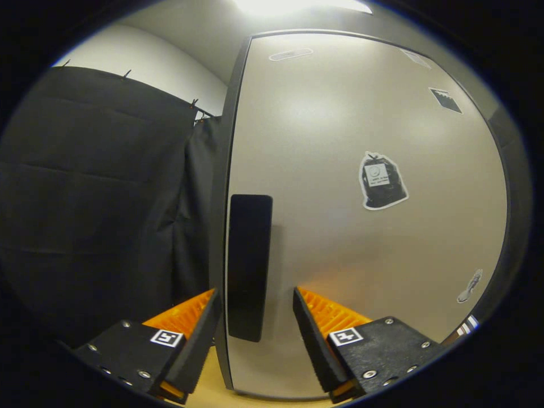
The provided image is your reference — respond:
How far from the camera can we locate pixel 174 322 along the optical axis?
0.07 m

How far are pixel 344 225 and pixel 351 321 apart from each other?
0.09 metres

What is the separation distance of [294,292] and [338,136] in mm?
164

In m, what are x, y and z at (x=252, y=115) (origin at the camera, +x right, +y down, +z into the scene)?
(-0.019, -0.110, 0.175)

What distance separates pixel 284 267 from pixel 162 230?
0.88 metres

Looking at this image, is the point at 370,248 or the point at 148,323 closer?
the point at 148,323

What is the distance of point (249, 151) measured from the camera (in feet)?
0.56

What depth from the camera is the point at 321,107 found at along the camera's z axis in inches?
6.07

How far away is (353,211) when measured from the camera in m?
0.14

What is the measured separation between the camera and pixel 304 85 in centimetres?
16.1

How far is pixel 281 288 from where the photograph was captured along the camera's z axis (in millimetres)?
151

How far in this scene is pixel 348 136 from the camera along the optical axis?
14.6 centimetres

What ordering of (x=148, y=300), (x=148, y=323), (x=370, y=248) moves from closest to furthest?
(x=148, y=323), (x=370, y=248), (x=148, y=300)

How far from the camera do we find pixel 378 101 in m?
0.14

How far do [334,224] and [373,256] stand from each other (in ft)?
0.16

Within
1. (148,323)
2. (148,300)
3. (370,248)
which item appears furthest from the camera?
(148,300)

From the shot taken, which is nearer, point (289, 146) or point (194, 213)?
point (289, 146)

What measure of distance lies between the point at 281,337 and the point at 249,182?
191mm

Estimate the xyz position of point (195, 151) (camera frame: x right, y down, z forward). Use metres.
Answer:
(-0.449, -0.358, 0.962)

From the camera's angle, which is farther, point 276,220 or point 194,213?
point 194,213

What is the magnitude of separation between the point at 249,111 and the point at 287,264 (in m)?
0.18

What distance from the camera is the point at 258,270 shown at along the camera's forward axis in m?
0.12

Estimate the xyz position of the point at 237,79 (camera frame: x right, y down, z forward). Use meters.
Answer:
(-0.043, -0.194, 0.188)
